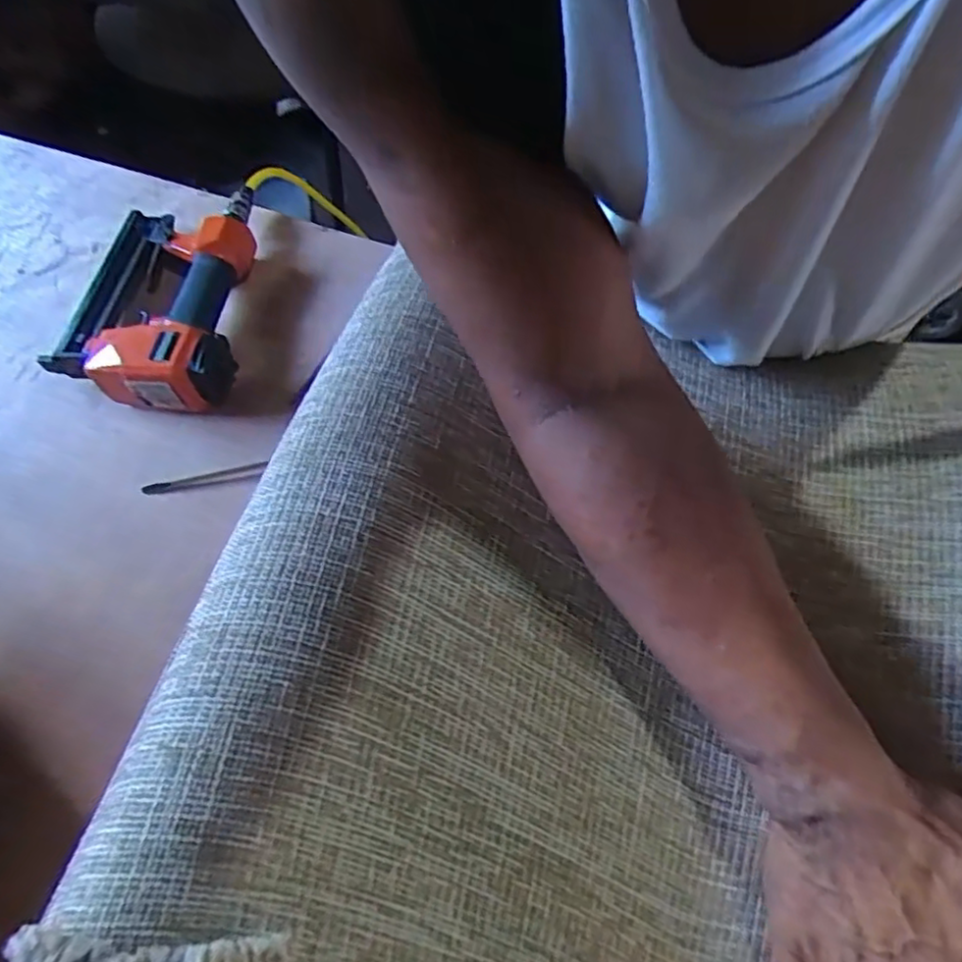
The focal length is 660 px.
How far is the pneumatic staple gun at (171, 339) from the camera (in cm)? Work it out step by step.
Endpoints: (138, 210), (138, 407)
Real span ≈ 18.3 cm
Span in the image = 407 - 210 = 197 px
Depth = focal length × real span / span in the image = 660 × 18.3 / 197 = 61.3 cm
